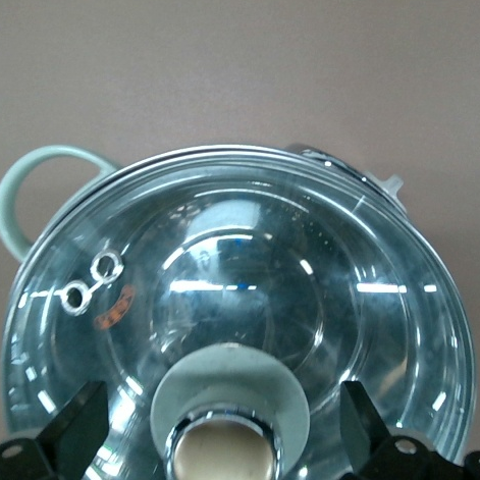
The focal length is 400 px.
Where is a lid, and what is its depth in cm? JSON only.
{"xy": [270, 251], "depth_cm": 28.1}
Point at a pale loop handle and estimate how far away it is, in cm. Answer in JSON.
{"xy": [16, 243], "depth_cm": 21.0}
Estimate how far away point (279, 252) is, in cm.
28.2
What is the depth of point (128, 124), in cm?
31.3
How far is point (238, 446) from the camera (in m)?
0.144
